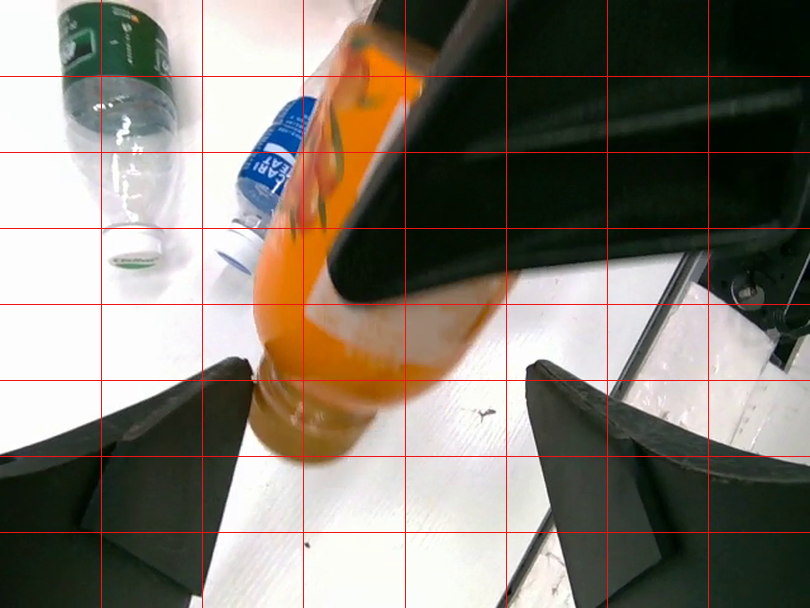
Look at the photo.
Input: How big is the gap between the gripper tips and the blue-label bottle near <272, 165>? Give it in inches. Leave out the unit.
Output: 7.7
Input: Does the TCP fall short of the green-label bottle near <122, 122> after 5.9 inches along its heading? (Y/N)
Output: Y
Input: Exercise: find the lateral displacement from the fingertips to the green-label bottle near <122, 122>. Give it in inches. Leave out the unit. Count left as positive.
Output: 6.6
